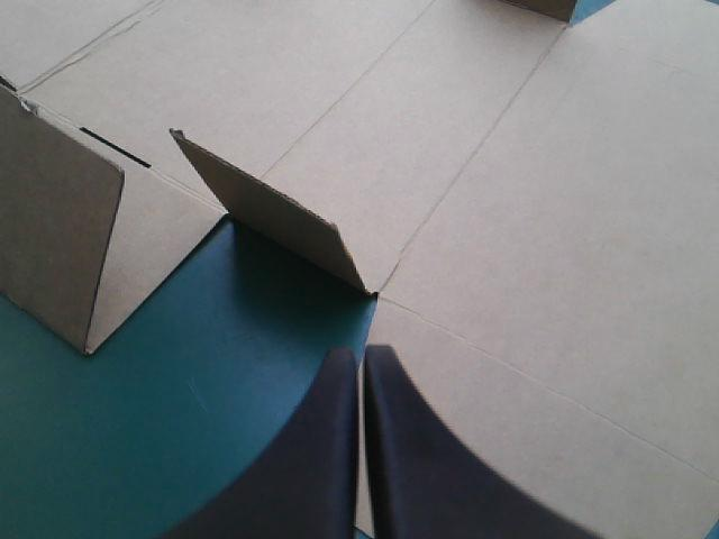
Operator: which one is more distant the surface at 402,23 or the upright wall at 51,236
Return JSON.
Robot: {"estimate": "surface at 402,23"}
